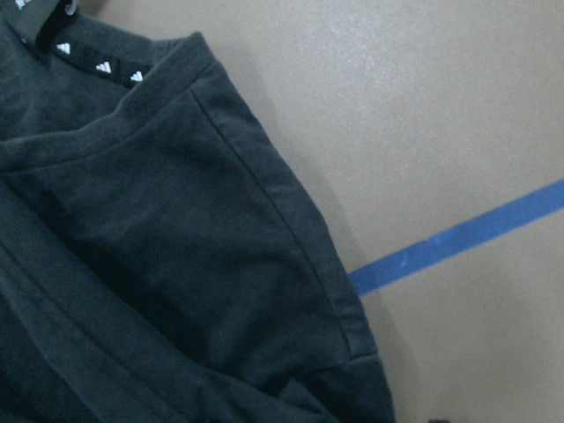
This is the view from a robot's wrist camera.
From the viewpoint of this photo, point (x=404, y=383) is 147 millimeters away.
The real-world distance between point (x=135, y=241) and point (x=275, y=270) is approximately 59 millimeters.
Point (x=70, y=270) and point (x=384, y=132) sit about 139 millimeters from each other.
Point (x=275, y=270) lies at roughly 157 millimeters from the camera.
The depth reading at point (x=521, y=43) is 164 millimeters.
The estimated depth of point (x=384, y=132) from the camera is 166 millimeters.
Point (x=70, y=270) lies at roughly 164 millimeters from the camera.
